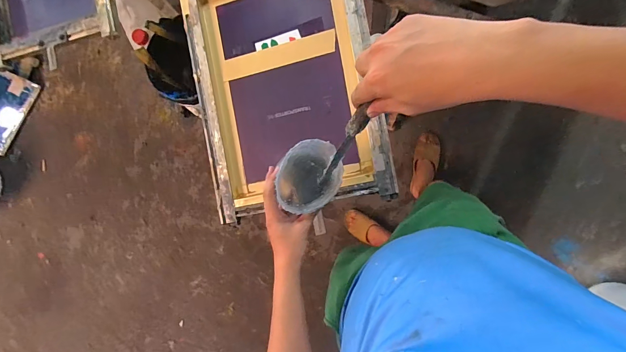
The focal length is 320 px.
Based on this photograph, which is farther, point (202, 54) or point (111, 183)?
point (111, 183)

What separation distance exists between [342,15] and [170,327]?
59.01 inches

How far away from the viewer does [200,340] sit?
1442 mm

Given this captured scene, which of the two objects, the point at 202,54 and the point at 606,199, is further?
the point at 606,199

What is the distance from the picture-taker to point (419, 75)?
256 millimetres

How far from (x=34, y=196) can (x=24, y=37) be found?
44.70 inches

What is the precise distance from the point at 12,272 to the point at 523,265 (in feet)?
7.308

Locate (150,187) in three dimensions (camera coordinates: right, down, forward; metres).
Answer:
(-0.743, 0.053, 1.452)

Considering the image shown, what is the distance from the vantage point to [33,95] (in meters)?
1.534

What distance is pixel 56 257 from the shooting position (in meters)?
1.602

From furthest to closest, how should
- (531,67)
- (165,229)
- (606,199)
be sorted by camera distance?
(165,229) > (606,199) > (531,67)

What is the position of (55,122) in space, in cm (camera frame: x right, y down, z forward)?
(-127.9, -26.4, 157.9)

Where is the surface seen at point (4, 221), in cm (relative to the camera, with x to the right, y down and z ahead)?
(-156.6, 23.1, 161.0)

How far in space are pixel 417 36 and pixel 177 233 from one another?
1422 mm

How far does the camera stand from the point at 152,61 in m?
1.100

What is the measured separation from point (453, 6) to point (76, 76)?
1694mm

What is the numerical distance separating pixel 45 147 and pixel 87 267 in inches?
24.95

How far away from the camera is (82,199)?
1577 millimetres

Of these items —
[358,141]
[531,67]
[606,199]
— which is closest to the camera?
[531,67]

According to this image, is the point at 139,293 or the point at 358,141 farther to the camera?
the point at 139,293

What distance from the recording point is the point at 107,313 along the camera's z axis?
5.868ft

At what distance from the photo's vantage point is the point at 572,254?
119.7cm

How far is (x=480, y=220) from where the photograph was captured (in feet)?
1.723
